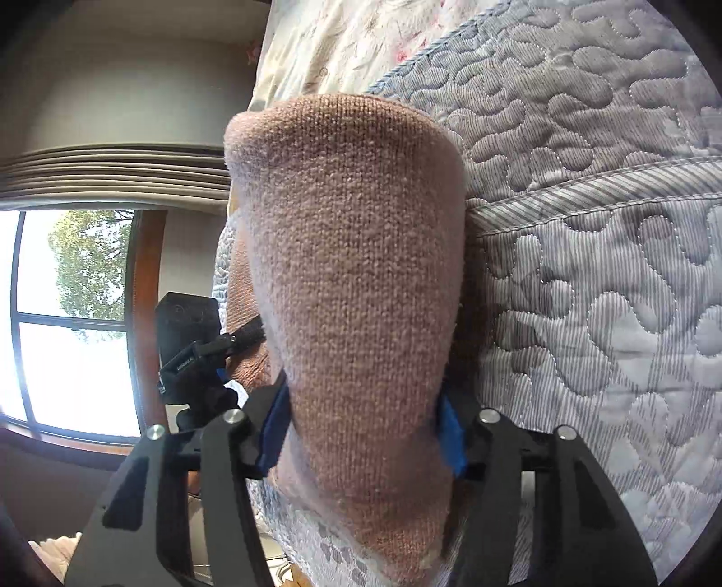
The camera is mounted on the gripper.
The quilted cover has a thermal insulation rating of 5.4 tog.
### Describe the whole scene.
A pinkish-brown knit item lies on a grey quilted cover with stitched swirling patterns, between the jaws of a black gripper with blue pads. Another black mechanical device is visible to the left. The view is turned sideways, and a wood-framed window with a pleated shade shows a tree outside.

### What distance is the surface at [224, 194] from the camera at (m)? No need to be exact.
1.07

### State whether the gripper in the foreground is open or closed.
The gripper is open, with its jaws spread apart.

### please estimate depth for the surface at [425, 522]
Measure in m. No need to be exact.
0.09

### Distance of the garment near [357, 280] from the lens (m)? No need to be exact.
0.08

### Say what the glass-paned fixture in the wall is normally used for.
Letting in daylight

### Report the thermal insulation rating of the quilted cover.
The quilted cover is rated at 5.4 tog.

